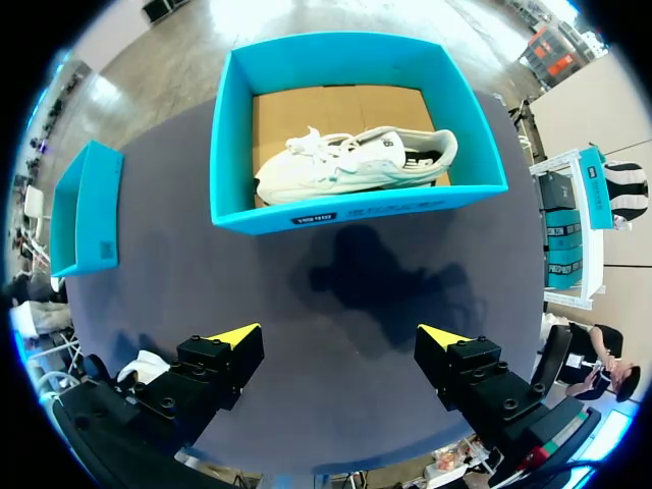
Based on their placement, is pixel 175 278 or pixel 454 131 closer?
pixel 454 131

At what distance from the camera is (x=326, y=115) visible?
337mm

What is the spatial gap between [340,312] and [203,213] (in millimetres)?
301

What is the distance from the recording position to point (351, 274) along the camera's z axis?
1.130 feet

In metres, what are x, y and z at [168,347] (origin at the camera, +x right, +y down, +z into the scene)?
(-0.373, 0.212, 0.317)

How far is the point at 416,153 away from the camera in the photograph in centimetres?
30.7

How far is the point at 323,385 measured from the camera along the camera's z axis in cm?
33.9

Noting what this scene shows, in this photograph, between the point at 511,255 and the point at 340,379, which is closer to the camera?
the point at 340,379

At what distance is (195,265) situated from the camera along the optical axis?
0.326 m

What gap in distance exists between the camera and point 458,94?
0.245 metres

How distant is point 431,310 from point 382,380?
0.162m

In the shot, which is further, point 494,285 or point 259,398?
point 494,285

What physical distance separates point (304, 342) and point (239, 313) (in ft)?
0.401

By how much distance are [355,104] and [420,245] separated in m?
0.292

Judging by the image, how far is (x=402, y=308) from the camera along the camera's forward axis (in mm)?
350

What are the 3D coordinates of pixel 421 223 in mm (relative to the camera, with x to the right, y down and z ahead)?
(141, -47, 353)

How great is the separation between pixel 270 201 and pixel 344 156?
117mm

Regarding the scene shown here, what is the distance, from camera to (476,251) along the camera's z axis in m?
0.361

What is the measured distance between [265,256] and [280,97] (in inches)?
12.16

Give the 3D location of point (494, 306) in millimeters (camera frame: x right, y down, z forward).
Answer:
(332, 120, 364)

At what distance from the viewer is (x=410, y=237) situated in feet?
1.153
